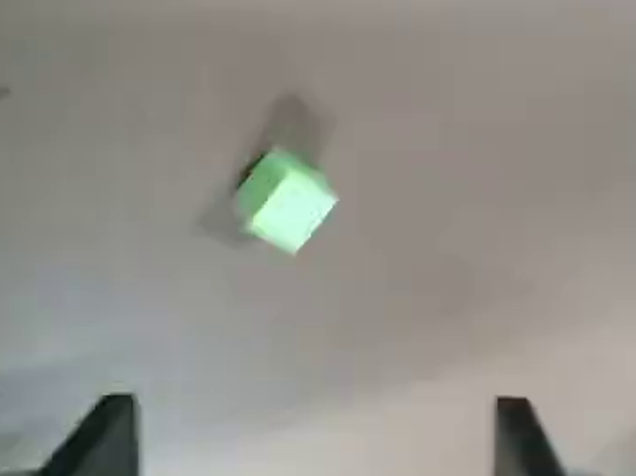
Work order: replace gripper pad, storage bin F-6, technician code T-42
whats closer to the camera the surface at column 234, row 15 or the surface at column 491, row 309
Answer in a sentence.
In the depth comparison of the surface at column 234, row 15 and the surface at column 491, row 309, the closer one is the surface at column 234, row 15.
What's the z-distance of the surface at column 340, row 132 from the camera? Round it. Answer in a sentence.
Looking through the camera, the surface at column 340, row 132 is about 22 cm away.
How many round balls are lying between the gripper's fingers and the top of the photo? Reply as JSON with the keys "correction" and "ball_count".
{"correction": "There are no balls; the object there is a block with flat faces.", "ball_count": 0}
how far apart the green cube at column 284, row 200 and the surface at column 340, row 132
Round it. Answer in a sentence.
Between the green cube at column 284, row 200 and the surface at column 340, row 132, the distance is 3 cm.
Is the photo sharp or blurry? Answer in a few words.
Blurry, with soft detail
What's the z-distance of the surface at column 137, row 246 from the camera? Round it. Answer in a sentence.
Measured from the camera, the surface at column 137, row 246 is 22 cm away.
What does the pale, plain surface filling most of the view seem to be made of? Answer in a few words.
Unclear; it looks smooth and matte
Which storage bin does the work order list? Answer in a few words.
Bin F-6
